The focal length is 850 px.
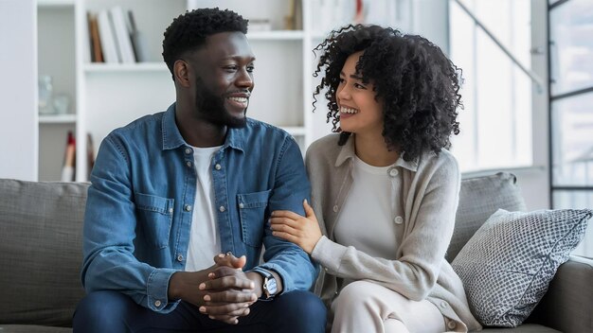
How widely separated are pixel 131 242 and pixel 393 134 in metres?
0.71

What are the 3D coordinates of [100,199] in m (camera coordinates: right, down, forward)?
(-0.47, 0.08, 2.02)

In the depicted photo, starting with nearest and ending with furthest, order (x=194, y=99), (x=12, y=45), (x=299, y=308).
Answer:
(x=299, y=308), (x=194, y=99), (x=12, y=45)

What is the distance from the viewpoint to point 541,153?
382 centimetres

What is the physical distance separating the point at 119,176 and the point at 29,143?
5.12ft

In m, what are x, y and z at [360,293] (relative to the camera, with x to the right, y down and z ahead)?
(0.15, 0.29, 1.93)

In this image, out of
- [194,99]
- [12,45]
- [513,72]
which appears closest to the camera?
[194,99]

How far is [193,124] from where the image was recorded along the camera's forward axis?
2.19 m

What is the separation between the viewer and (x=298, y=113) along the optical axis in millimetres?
4496

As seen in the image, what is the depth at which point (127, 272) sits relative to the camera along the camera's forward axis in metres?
1.87

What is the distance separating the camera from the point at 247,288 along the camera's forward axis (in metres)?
1.80

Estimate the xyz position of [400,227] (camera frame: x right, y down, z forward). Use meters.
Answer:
(0.26, 0.16, 2.16)

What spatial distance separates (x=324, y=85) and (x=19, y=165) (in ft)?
5.21

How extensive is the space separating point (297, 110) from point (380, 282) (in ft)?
8.38

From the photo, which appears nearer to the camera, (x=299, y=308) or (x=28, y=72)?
(x=299, y=308)

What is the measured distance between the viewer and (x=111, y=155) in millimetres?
2080

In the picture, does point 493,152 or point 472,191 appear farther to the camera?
point 493,152

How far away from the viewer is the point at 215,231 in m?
2.12

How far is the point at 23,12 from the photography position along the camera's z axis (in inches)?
138

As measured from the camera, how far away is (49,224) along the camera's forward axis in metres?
2.34

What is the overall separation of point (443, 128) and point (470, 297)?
455mm

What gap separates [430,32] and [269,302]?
304 cm

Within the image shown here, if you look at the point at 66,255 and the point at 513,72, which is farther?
the point at 513,72
